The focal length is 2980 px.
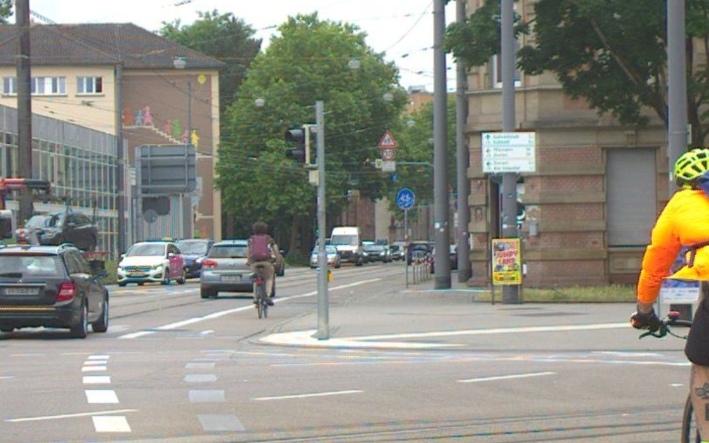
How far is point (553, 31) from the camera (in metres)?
66.0

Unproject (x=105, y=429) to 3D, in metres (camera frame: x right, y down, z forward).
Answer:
(-1.80, 1.50, 21.52)

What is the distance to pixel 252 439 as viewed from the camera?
20.4 meters

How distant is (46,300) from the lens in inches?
1748

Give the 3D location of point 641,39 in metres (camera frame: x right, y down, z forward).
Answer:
(6.18, -3.88, 64.50)

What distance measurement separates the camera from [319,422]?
22.3 metres

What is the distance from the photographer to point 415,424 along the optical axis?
22.2 m

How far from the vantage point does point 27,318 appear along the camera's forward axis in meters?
44.9

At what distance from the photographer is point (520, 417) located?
2299 cm

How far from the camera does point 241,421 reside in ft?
73.0

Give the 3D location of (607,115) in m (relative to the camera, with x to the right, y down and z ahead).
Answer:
(6.11, -2.53, 72.34)

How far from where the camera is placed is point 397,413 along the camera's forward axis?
23.1 metres
